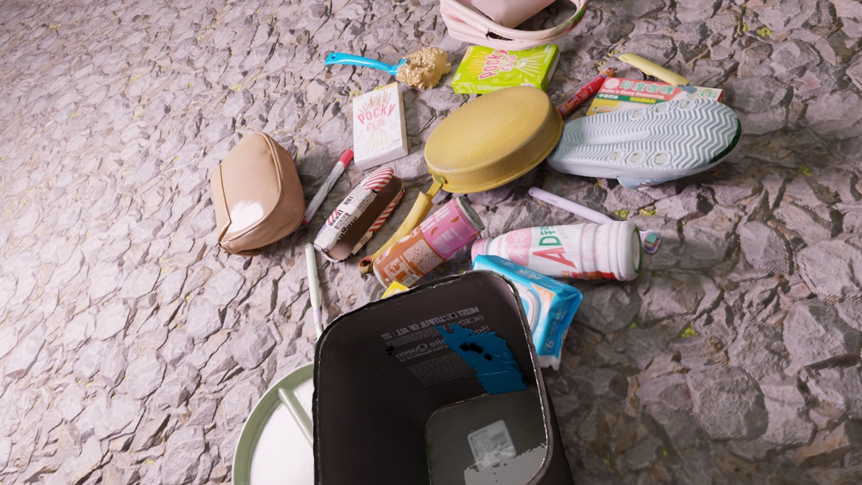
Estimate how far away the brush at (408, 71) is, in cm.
108.0
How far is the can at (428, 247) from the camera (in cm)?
79.8
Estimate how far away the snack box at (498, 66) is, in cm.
97.6
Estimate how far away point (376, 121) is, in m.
1.002
